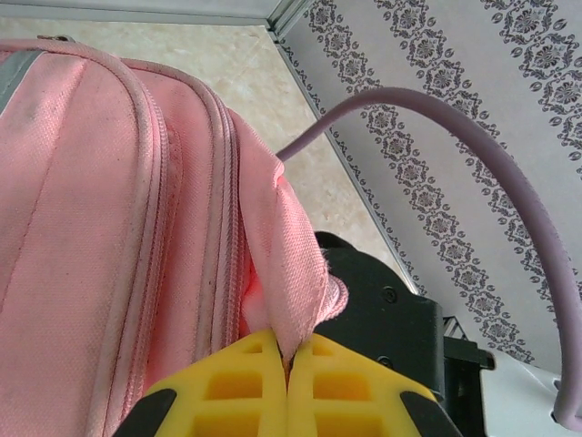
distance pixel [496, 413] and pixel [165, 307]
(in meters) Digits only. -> 0.174
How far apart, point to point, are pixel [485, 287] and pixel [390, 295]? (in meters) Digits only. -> 0.659
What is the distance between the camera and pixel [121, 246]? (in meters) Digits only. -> 0.122
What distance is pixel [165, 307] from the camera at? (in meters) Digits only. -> 0.123
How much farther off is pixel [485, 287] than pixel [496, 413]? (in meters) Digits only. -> 0.507
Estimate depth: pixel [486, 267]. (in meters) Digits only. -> 0.673
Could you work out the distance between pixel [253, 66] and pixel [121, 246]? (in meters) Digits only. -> 0.588
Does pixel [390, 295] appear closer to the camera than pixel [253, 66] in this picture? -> yes
